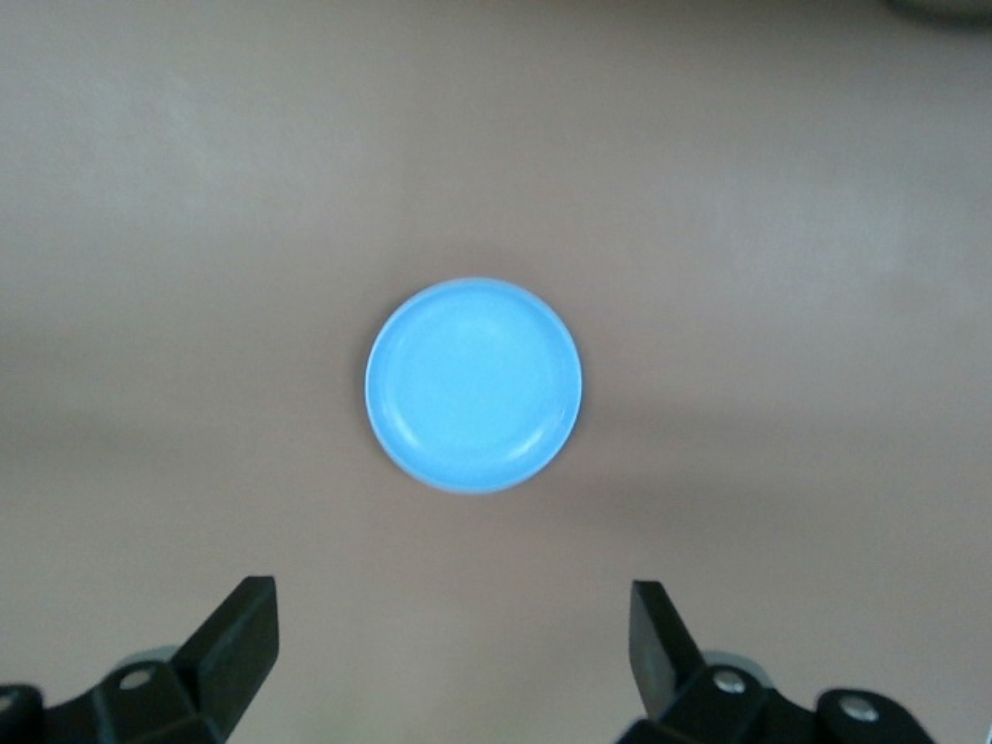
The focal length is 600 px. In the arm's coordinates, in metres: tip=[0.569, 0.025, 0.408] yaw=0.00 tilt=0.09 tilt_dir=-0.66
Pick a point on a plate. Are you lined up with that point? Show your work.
Plate: pixel (473, 372)
Where the gripper would land: (453, 365)
Error right in the image ≈ 0.019 m
Error up in the image ≈ -0.007 m
Image right, in the arm's axes = (cos(yaw), sin(yaw)) = (cos(0.00), sin(0.00)) = (1.000, 0.000)
Image up, in the arm's axes = (-sin(yaw), cos(yaw)) = (0.000, 1.000)
Move = error right · image right + error up · image up = 0.019 · (1.000, 0.000) + (-0.007) · (0.000, 1.000) = (0.019, -0.007) m
Goal = tip + move = (0.569, 0.025) + (0.019, -0.007) = (0.588, 0.018) m
Distance to move = √(0.019² + (-0.007)²) = 0.02025 m
Lined up (within 0.02 m)? 0.02025 ≥ 0.02, so no
